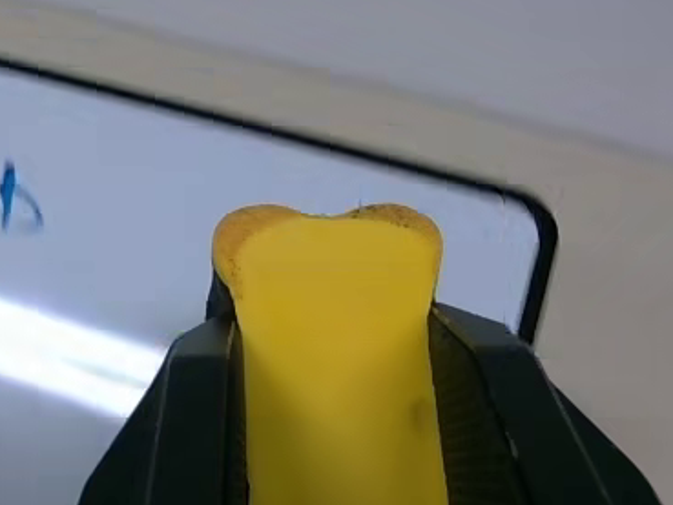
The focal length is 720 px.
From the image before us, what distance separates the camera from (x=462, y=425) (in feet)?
0.274

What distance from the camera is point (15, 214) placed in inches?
7.87

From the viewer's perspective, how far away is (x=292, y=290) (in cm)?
9.8

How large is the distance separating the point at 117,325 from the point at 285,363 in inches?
4.40

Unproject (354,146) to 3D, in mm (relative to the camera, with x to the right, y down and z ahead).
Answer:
(5, -32, 223)

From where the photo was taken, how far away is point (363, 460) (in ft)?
0.297

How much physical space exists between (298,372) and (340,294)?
0.043ft

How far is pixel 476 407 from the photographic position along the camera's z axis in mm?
78

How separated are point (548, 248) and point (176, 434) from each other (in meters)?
0.159

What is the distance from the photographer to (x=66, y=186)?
8.02 inches

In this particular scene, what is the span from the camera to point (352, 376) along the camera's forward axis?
0.094 m

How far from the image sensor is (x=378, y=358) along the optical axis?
0.313ft

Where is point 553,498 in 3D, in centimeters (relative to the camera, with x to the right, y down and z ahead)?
(1.9, 2.2, 6.5)

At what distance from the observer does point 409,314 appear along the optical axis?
99 millimetres

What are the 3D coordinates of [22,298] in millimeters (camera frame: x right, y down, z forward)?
(-87, 13, 192)

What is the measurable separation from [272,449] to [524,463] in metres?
0.034

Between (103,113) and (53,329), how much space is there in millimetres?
68

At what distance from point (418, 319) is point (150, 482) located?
0.047 metres
